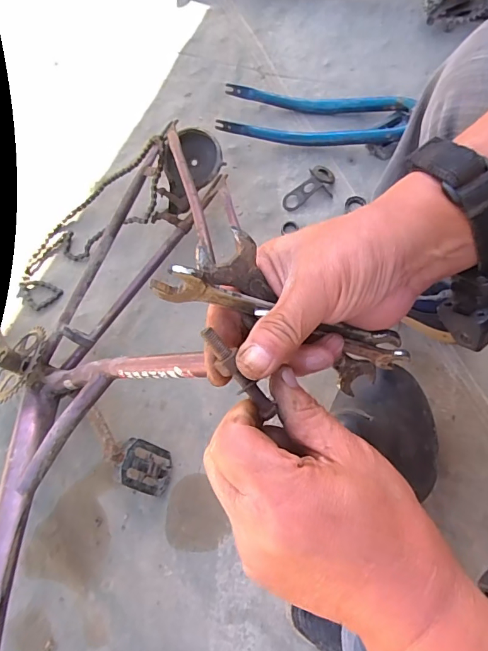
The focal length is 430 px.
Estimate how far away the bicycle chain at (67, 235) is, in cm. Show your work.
Edge pixels: (156, 135), (34, 311)
True size: about 38.7 cm
Size in pixels = sqrt((156 - 34)^2 + (311 - 135)^2) = 214 px
Depth = focal length * true size / size in pixels = 430 * 38.7 / 214 = 77.8 cm
